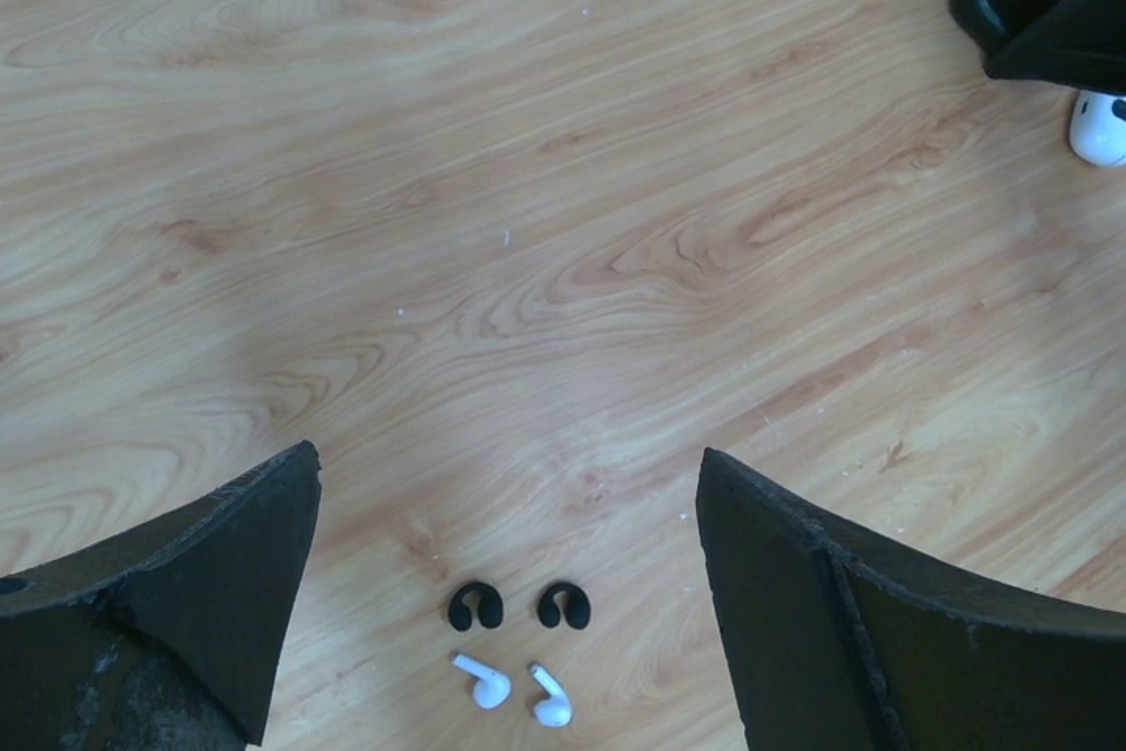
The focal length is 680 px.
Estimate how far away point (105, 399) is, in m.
0.29
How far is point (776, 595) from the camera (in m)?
0.10
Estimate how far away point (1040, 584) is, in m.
0.43
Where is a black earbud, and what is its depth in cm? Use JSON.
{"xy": [488, 598], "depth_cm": 33.2}
